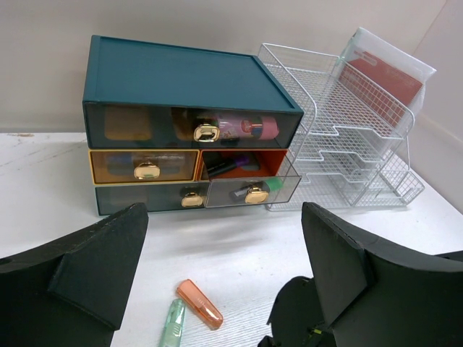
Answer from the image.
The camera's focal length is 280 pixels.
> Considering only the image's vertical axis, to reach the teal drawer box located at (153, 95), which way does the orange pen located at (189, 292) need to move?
up
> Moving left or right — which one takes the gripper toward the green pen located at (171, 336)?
left
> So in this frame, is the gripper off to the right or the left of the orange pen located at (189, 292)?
right
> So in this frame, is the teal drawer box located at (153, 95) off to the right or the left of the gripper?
left
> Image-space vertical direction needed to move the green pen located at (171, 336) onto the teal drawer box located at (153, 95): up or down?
up
